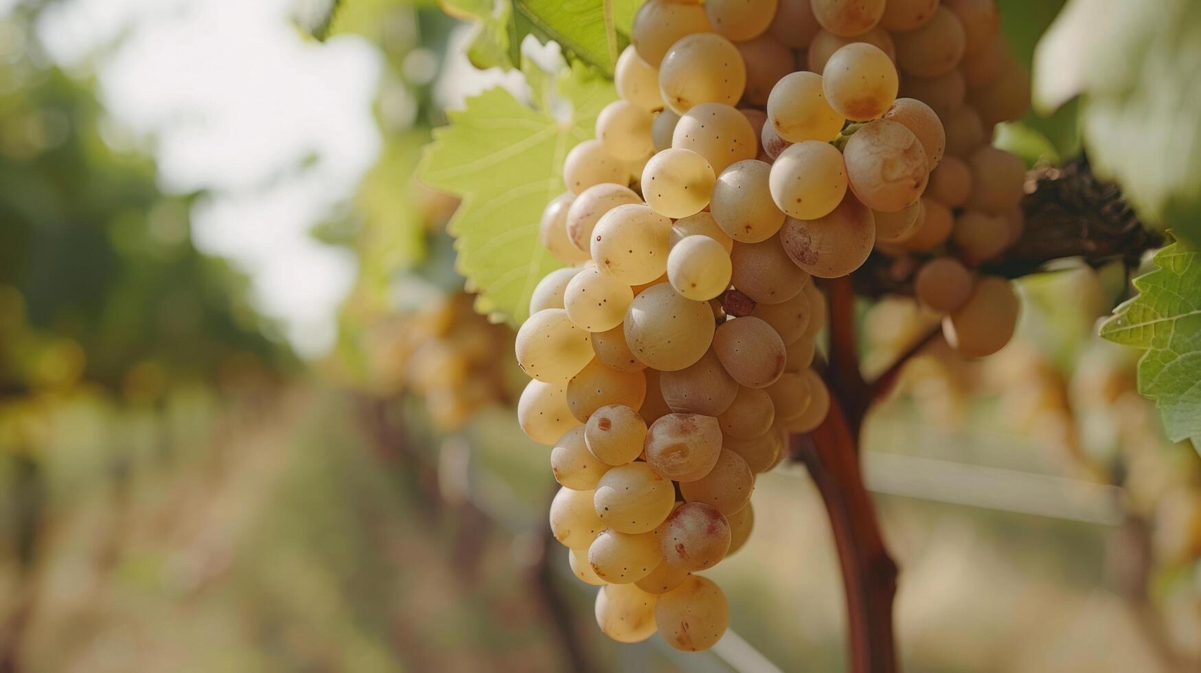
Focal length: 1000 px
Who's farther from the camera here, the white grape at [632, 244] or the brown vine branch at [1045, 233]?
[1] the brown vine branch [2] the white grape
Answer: 1
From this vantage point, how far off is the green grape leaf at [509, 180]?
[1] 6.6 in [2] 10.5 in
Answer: 2
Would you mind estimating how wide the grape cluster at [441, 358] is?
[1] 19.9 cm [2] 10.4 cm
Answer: 2
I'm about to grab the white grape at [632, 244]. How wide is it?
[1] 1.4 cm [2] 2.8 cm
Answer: 1
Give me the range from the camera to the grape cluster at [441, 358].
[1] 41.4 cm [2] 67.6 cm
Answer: 2
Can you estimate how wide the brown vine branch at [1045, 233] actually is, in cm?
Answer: 2.1 cm.
